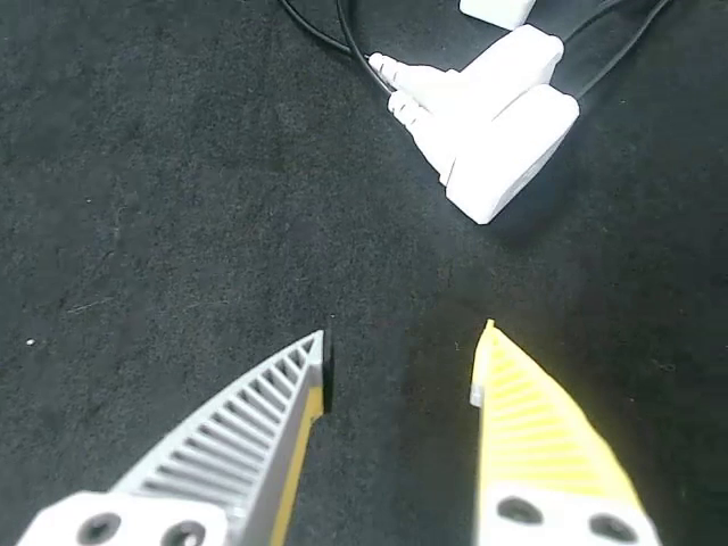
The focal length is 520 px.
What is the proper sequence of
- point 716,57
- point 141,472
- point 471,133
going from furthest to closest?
point 716,57
point 471,133
point 141,472

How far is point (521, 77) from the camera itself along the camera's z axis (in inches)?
7.45

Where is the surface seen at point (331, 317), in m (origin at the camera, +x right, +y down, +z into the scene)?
(-0.007, 0.019, 0.192)

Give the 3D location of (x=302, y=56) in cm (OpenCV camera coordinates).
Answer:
(-2.2, -9.2, 22.9)

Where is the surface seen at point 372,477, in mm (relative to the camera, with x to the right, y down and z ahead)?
(7, 71, 175)

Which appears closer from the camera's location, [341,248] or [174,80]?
[341,248]

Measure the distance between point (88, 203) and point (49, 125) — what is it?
0.044 m

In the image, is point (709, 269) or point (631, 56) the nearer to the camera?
point (709, 269)

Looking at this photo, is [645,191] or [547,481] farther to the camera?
[645,191]

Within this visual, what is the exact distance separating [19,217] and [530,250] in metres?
0.205

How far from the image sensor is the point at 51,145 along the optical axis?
223 mm

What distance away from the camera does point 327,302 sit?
7.65 inches

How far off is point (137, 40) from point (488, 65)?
0.158m

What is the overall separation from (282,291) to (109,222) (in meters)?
0.078

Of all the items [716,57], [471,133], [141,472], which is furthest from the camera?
[716,57]

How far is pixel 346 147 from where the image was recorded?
0.700 ft

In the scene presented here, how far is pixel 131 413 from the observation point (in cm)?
18.7

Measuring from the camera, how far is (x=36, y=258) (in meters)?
0.208

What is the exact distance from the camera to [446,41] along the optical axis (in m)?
0.226

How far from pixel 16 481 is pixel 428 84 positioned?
0.681 feet

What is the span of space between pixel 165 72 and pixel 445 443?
0.194 m

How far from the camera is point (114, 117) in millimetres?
225

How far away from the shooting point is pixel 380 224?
0.202m
